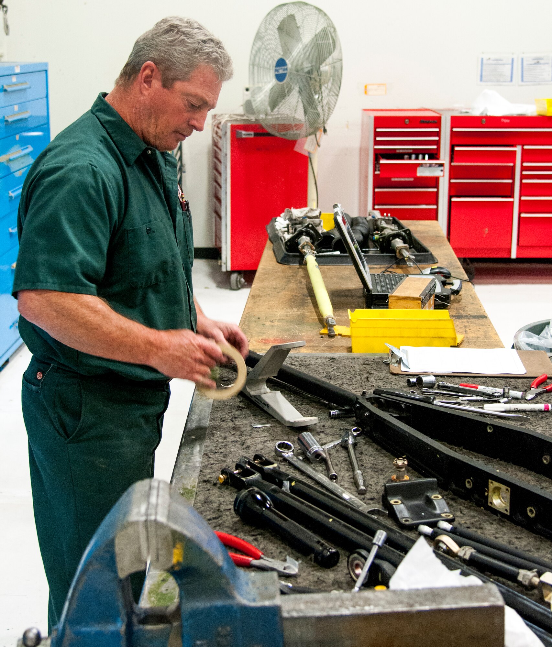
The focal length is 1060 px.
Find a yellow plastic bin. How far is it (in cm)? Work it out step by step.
Pixel: (401, 329)
Edge pixels: (350, 329), (462, 334)
Apparent span = sqrt((462 - 350)^2 + (334 - 329)^2) = 112 px
Actual span: about 28.5 cm
Distance = focal length * actual span / apparent span = 1060 * 28.5 / 112 = 269.7 cm
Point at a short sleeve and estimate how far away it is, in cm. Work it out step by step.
Pixel: (64, 229)
Edge pixels: (51, 288), (80, 164)
Apparent span = sqrt((80 - 51)^2 + (288 - 164)^2) = 127 px
Actual span: about 24.9 cm
Distance = focal length * actual span / apparent span = 1060 * 24.9 / 127 = 207.8 cm
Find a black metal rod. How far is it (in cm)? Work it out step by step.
Pixel: (332, 504)
Edge pixels: (242, 459), (411, 546)
Apparent span = sqrt((411 - 242)^2 + (546 - 459)^2) = 190 px
Actual span: about 35.5 cm
Distance = focal length * actual span / apparent span = 1060 * 35.5 / 190 = 198.1 cm
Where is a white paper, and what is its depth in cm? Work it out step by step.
Pixel: (462, 360)
Edge pixels: (400, 351), (522, 363)
Apparent span = sqrt((522 - 400)^2 + (363 - 351)^2) = 123 px
Actual span: about 29.9 cm
Distance = focal length * actual span / apparent span = 1060 * 29.9 / 123 = 257.7 cm
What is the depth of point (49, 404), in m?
2.209
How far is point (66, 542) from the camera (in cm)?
227.3
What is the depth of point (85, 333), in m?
2.057
